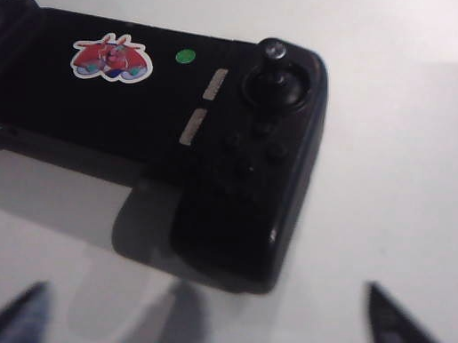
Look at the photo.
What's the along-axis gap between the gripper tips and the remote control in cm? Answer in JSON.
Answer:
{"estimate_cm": 10.2}
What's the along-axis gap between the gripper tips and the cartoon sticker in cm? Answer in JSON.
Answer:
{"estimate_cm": 12.9}
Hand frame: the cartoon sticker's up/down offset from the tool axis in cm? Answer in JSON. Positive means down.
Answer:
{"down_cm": -0.5}
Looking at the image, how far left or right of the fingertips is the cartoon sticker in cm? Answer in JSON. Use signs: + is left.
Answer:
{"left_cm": 6.1}
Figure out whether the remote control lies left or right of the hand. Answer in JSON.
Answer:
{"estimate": "left"}
